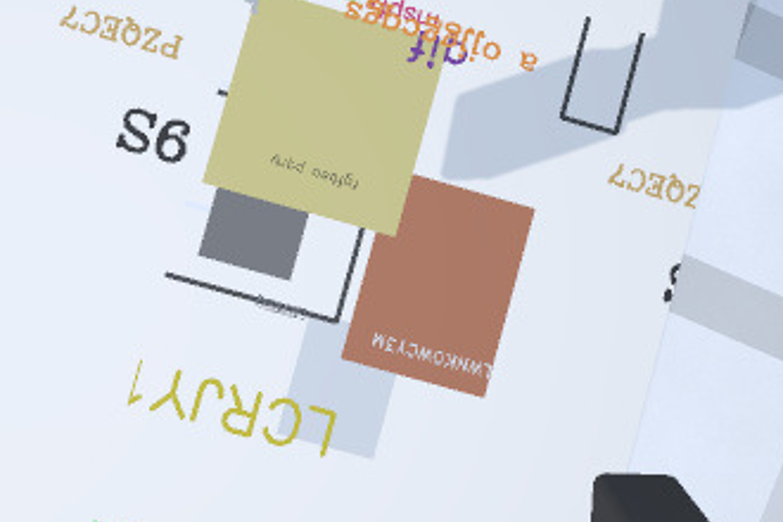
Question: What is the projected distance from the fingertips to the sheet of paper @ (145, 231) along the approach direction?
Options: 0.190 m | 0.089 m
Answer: 0.089 m

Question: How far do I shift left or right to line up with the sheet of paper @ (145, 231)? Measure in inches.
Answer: Left by 0.7 in

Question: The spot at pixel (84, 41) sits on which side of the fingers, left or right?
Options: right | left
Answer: left

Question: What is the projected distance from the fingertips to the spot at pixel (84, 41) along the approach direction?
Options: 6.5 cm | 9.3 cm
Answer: 9.3 cm

